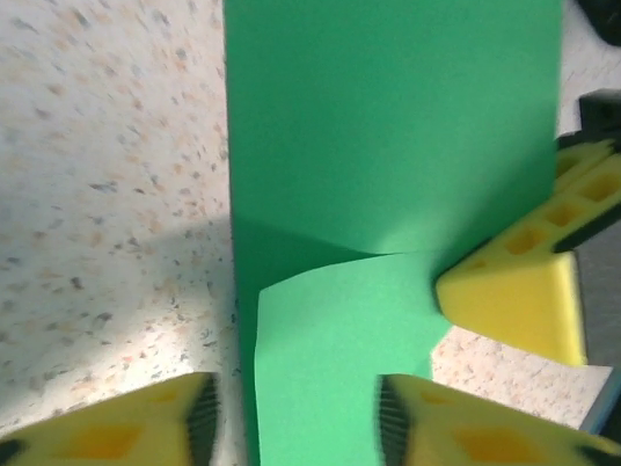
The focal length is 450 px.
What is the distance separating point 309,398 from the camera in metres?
0.149

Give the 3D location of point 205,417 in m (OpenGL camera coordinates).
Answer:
(-0.019, -0.034, -0.083)

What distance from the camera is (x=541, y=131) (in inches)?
5.41

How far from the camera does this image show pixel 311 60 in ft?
0.460

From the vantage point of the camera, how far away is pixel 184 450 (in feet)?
0.224

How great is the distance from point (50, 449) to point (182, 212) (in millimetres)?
80

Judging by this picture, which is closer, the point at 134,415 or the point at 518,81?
the point at 134,415

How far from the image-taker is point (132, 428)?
2.65 inches

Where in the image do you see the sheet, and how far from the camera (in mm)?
(385, 103), 139 mm

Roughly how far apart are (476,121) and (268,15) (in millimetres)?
72

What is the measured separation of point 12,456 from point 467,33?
5.75 inches

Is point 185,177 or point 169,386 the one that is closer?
point 169,386

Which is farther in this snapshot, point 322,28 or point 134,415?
point 322,28

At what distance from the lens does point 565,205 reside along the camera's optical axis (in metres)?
0.127

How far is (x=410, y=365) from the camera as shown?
0.158 metres

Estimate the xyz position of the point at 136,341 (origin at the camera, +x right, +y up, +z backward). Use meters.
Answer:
(-0.048, -0.030, -0.123)

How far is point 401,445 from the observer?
0.078 meters

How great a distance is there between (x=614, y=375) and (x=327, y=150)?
310 millimetres
